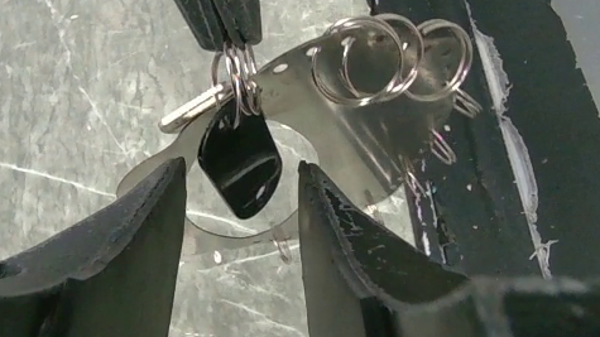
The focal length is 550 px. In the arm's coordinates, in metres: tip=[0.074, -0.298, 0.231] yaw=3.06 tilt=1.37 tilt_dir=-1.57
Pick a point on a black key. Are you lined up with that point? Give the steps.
Black key: at (240, 164)
Spot straight below the gripper: (241, 169)
Offset right in the picture ≈ 0.004 m
Offset up in the picture ≈ -0.003 m
Picture right, in the arm's axes = (cos(yaw), sin(yaw)) = (cos(3.06), sin(3.06)) = (-0.997, 0.082)
Picture up, in the arm's axes = (-sin(yaw), cos(yaw)) = (-0.082, -0.997)
Move = offset right × picture right + offset up × picture up = 0.004 × (-0.997, 0.082) + (-0.003) × (-0.082, -0.997) = (-0.004, 0.003) m
Goal = tip + move = (0.074, -0.298) + (-0.004, 0.003) = (0.070, -0.295) m
Length of the move = √((-0.004)² + 0.003²) = 0.005 m
Lined up (within 0.02 m)? 0.005 < 0.02, so yes
